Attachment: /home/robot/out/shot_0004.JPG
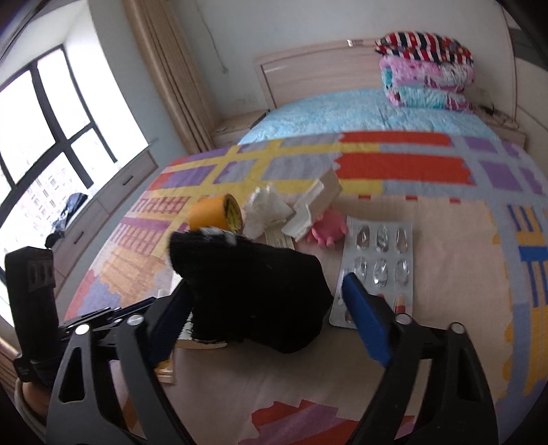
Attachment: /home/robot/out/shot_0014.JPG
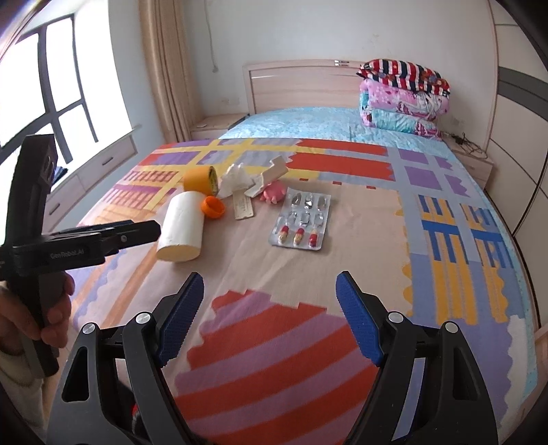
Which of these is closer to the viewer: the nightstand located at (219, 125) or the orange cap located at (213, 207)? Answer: The orange cap
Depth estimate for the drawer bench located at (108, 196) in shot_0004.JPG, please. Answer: Approximately 111.5 centimetres
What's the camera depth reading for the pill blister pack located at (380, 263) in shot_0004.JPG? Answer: Approximately 14.7 centimetres
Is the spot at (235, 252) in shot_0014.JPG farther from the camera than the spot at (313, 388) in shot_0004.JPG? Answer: Yes
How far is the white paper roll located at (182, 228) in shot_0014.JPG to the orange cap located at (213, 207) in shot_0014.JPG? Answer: Approximately 5.7 centimetres
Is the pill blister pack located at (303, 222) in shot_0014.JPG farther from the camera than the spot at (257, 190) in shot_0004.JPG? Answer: Yes
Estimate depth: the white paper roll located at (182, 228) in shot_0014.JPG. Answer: Approximately 22.3 centimetres
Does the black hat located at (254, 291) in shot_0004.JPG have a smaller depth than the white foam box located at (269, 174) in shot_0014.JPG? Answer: Yes
